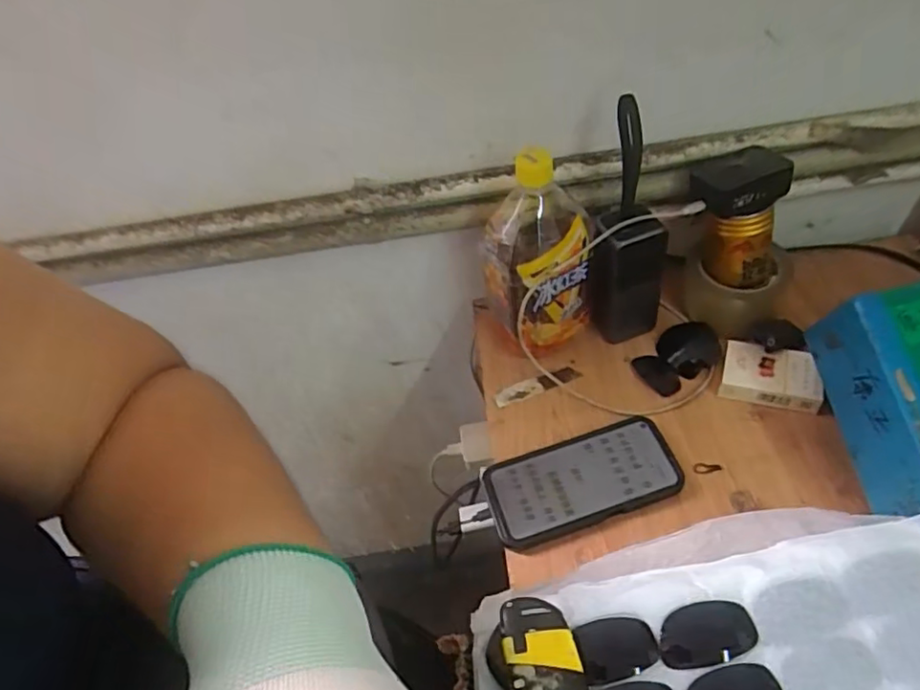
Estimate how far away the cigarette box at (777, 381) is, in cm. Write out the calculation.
Edge pixels: (722, 368), (823, 385)
True size across the view ≈ 9.7 cm
Size in pixels = √((823 − 722)² + (385 − 368)²) = 102 px
Focal length ≈ 610 px
Depth = focal length × true size / size in pixels = 610 × 9.7 / 102 = 58.0 cm
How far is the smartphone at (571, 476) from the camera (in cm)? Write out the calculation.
Edge pixels: (492, 517), (673, 453)
True size across the view ≈ 16.8 cm
Size in pixels = √((673 − 492)² + (517 − 453)²) = 192 px
Depth = focal length × true size / size in pixels = 610 × 16.8 / 192 = 53.4 cm
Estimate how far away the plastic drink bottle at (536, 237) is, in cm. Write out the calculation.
Edge pixels: (541, 148), (532, 351)
True size across the view ≈ 18.9 cm
Size in pixels = √((541 − 532)² + (351 − 148)²) = 203 px
Depth = focal length × true size / size in pixels = 610 × 18.9 / 203 = 56.8 cm
